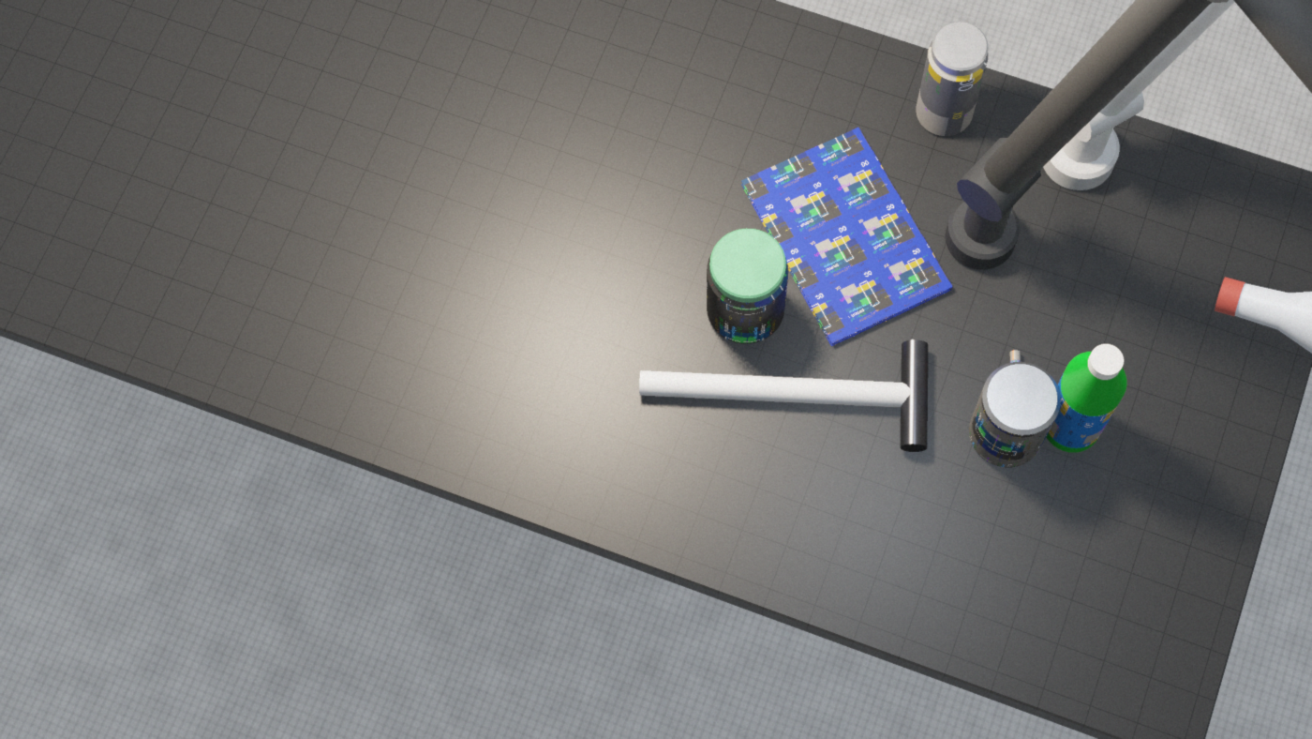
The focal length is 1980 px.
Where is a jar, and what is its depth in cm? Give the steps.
Pixel: (746, 286)
Edge pixels: (707, 286), (786, 286)
Size in the image = 786 − 707 = 79 px
Actual size ≈ 7.8 cm
Distance from the camera = focal length × actual size ÷ size in the image = 1980 × 7.8 ÷ 79 = 195.5 cm
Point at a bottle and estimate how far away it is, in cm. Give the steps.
Pixel: (1088, 398)
Edge pixels: (1058, 383), (1113, 411)
Size in the image = √((1113 − 1058)² + (411 − 383)²) = 62 px
Actual size ≈ 5.7 cm
Distance from the camera = focal length × actual size ÷ size in the image = 1980 × 5.7 ÷ 62 = 182.0 cm
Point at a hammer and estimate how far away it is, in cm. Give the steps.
Pixel: (815, 391)
Edge pixels: (639, 392), (927, 395)
Size in the image = √((927 − 639)² + (395 − 392)²) = 288 px
Actual size ≈ 28.7 cm
Distance from the camera = focal length × actual size ÷ size in the image = 1980 × 28.7 ÷ 288 = 197.3 cm
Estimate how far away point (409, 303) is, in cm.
204.8
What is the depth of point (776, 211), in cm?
206.5
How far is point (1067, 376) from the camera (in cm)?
186.2
